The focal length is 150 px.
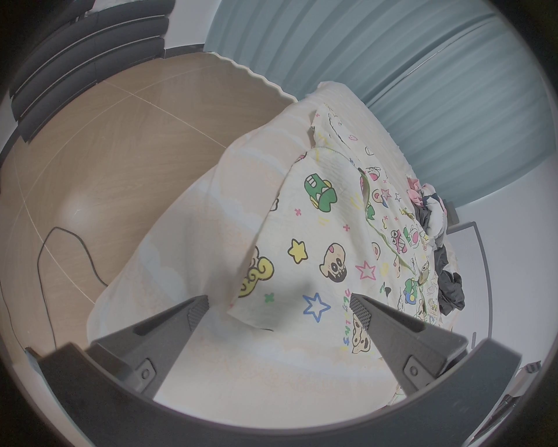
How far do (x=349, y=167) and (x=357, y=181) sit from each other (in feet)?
0.07

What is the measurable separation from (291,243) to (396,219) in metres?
0.31

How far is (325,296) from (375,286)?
95 mm

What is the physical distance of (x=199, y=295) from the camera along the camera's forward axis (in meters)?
0.09

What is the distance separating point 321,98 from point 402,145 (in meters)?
1.31

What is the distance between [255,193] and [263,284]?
0.260 feet

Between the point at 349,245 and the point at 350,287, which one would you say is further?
the point at 349,245

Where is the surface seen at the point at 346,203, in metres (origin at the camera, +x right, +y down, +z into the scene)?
(0.084, -0.025, 0.173)

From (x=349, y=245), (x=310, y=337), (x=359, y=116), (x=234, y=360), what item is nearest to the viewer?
(x=234, y=360)

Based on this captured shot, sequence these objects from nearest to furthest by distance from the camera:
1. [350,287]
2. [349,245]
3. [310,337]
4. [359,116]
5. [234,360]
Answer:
[234,360]
[310,337]
[350,287]
[349,245]
[359,116]

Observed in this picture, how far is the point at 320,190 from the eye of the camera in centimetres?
17.2

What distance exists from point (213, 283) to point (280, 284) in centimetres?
4.8

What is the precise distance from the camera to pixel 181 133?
0.55 metres

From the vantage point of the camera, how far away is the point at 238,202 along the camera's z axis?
128 millimetres

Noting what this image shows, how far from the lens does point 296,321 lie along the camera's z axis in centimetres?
10.3

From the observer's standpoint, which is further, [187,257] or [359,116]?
[359,116]

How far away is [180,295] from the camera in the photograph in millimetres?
84

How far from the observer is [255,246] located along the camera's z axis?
4.45 inches

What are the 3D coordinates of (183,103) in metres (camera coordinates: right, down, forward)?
(-0.523, -0.663, 0.602)

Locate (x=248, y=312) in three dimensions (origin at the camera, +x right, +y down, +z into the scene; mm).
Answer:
(-21, 61, 94)

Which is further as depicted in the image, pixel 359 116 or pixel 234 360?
pixel 359 116

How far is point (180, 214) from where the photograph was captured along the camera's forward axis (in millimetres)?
113

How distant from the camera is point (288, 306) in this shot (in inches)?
4.13
